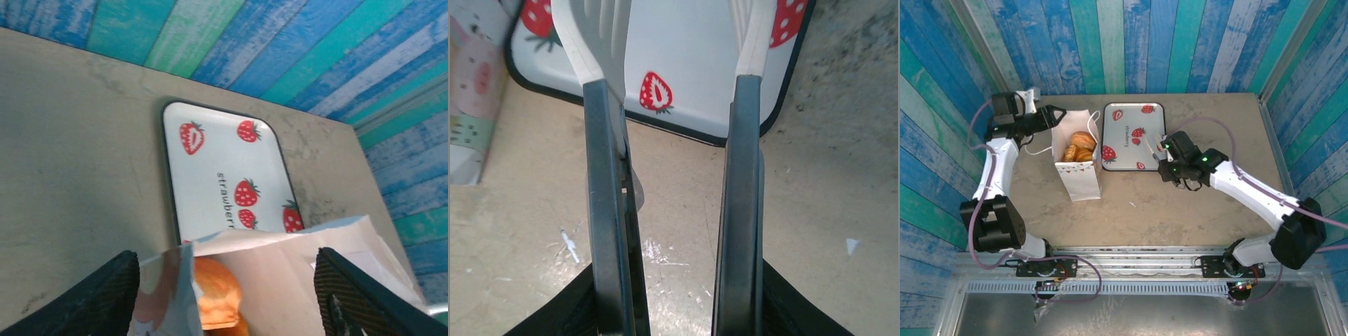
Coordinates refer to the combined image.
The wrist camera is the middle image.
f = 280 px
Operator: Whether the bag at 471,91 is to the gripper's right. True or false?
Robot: false
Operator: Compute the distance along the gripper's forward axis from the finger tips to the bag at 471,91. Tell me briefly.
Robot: The along-axis distance from the fingertips to the bag at 471,91 works out to 18.1 centimetres.
